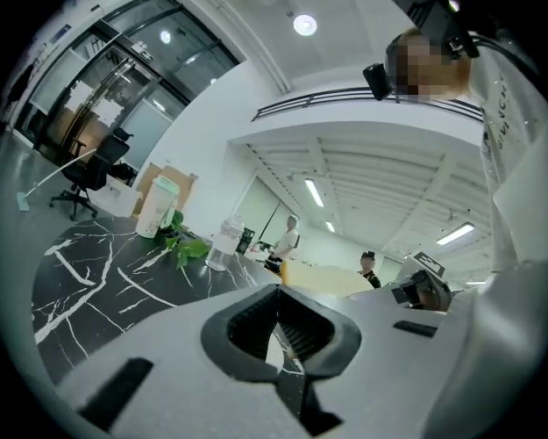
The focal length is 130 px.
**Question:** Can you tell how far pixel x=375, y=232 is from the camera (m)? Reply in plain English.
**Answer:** The depth at pixel x=375, y=232 is 3.85 m.

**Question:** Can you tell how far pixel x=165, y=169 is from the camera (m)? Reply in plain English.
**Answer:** The depth at pixel x=165, y=169 is 2.10 m.

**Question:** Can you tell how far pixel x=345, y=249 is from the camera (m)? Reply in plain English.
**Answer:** The depth at pixel x=345, y=249 is 5.40 m.

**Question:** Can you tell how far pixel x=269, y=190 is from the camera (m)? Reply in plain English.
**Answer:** The depth at pixel x=269, y=190 is 4.55 m.

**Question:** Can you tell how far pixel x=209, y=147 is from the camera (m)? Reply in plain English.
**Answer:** The depth at pixel x=209, y=147 is 2.65 m.

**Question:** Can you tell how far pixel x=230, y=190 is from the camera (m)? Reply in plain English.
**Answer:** The depth at pixel x=230, y=190 is 3.37 m.

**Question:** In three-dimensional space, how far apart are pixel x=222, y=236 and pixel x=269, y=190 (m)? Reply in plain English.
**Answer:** Measured point to point, pixel x=222, y=236 and pixel x=269, y=190 are 4.28 m apart.

